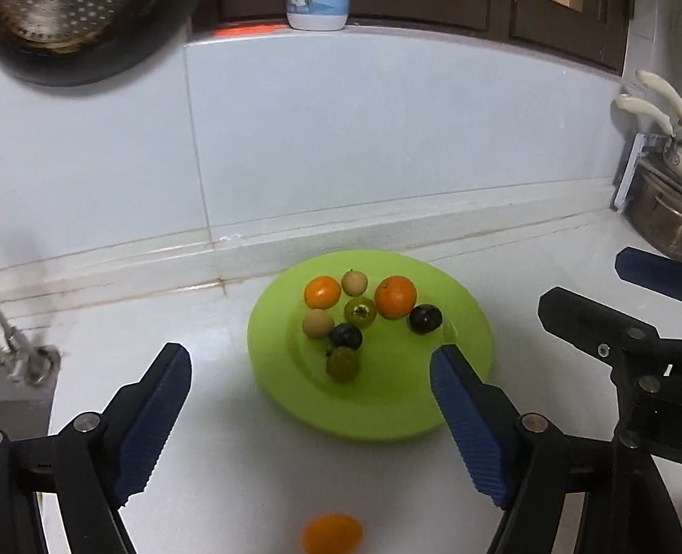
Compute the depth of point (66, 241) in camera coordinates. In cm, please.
~30.5 cm.

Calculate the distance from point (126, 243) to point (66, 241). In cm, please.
~7.0 cm.

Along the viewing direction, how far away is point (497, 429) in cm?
~7.6 cm.

